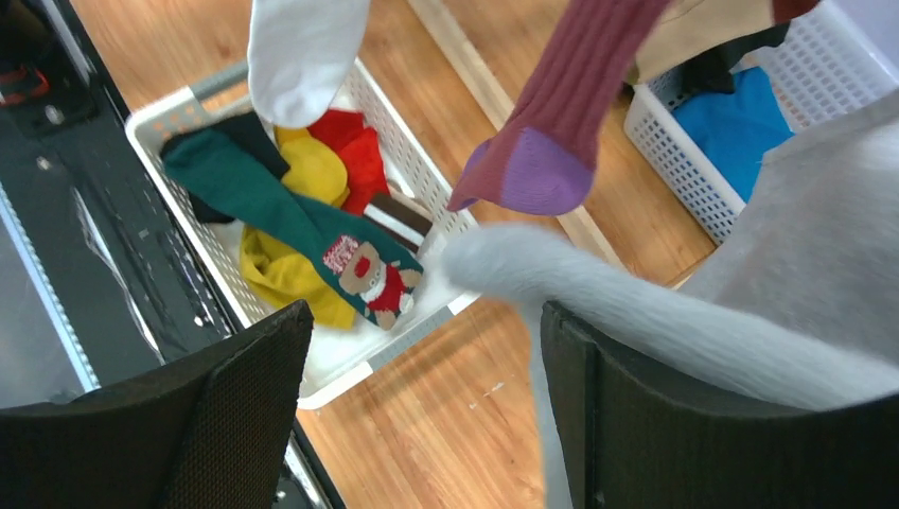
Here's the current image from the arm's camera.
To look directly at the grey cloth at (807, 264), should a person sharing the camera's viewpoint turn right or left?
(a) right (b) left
(a)
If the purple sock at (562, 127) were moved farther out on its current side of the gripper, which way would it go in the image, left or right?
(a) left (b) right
(b)
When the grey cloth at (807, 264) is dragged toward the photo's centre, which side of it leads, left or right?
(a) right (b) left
(b)
